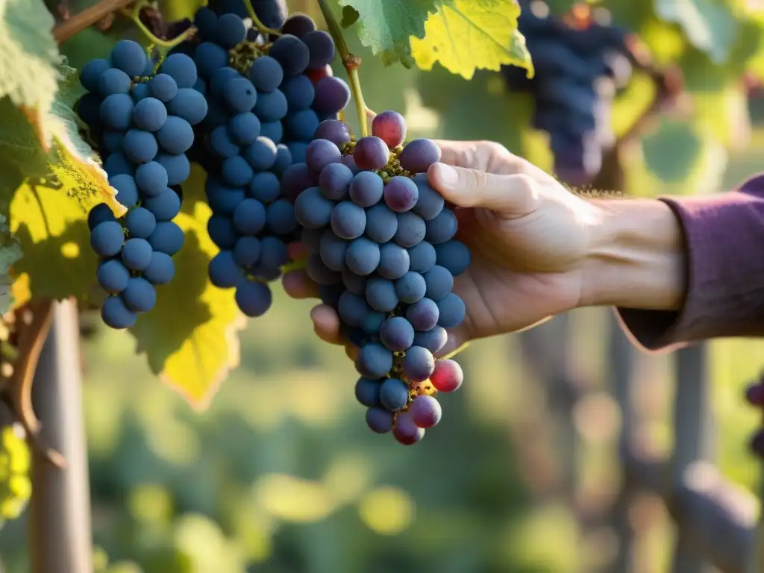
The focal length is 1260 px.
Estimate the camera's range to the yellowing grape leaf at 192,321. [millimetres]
approx. 693 millimetres
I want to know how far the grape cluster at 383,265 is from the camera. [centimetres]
approx. 57.0 centimetres
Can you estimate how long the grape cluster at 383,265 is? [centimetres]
approx. 14.7 centimetres
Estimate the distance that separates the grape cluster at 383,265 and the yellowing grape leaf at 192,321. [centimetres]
approx. 16.4 centimetres
